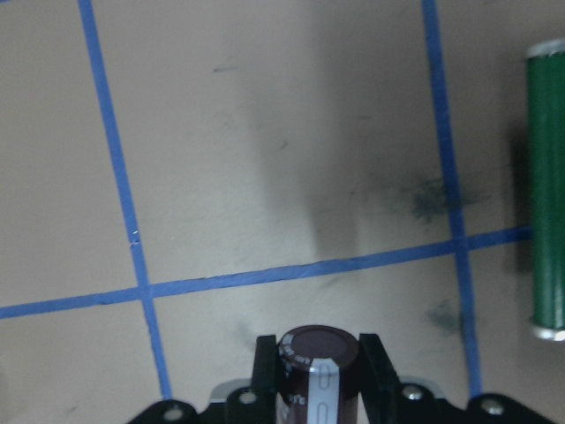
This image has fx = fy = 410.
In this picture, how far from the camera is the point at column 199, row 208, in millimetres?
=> Roughly 309 millimetres from the viewpoint.
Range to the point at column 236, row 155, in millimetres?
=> 302 millimetres from the camera.
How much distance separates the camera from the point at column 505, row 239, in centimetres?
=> It's 29.1 centimetres away.
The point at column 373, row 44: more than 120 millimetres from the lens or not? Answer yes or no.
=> yes
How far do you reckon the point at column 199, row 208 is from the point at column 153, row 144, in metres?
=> Around 0.059 metres, point to point.
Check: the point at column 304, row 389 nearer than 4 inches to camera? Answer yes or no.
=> no
